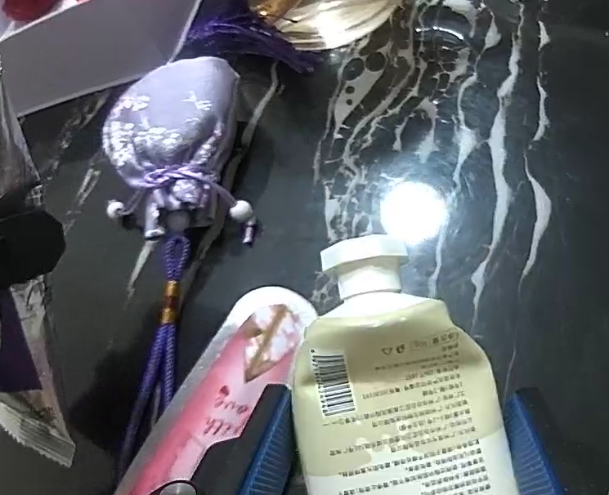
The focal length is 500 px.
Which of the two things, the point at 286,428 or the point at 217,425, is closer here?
the point at 286,428

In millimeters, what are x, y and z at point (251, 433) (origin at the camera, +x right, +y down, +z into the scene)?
(-12, 38, 98)

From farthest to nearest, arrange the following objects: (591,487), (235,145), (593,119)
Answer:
(235,145)
(593,119)
(591,487)

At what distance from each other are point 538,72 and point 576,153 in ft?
0.145

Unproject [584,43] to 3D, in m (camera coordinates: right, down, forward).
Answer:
(0.121, -0.094, 0.187)

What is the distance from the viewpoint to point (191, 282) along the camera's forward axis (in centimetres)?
18.8

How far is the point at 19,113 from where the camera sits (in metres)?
0.281

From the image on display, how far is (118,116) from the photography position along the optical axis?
0.196 meters

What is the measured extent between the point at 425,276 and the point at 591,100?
10.3 cm

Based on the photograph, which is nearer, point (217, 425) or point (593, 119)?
point (217, 425)

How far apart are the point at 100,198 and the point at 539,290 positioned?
191 mm

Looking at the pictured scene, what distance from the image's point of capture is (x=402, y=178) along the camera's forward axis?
0.181m

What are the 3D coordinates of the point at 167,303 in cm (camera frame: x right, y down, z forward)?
(-5.1, 2.0, 18.0)

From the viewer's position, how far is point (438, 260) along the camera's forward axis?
0.163 meters

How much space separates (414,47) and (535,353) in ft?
0.467

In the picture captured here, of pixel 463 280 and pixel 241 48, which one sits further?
pixel 241 48

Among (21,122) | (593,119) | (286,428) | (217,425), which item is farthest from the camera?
(21,122)

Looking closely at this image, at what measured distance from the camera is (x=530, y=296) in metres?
0.149

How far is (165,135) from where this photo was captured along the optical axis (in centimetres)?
17.9

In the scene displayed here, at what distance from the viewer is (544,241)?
0.155 m

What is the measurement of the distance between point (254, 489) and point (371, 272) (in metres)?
0.056

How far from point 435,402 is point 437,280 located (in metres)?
0.060

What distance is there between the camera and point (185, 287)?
188 mm
